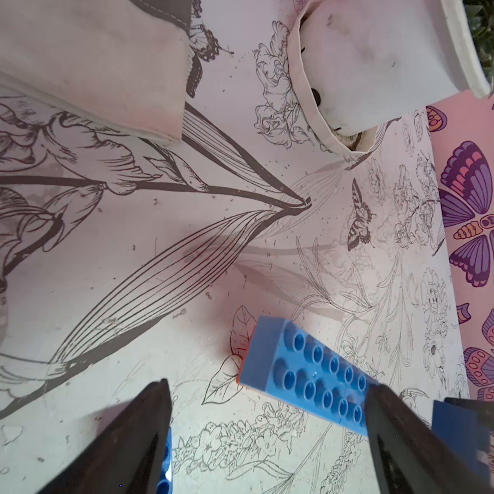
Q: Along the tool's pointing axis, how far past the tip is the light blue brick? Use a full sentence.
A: Moving straight along its axis, the tool tip reaches the level of the light blue brick after 3.4 centimetres.
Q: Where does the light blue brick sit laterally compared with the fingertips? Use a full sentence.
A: The lateral move that lines the hand up with the light blue brick is 2.0 centimetres to the right.
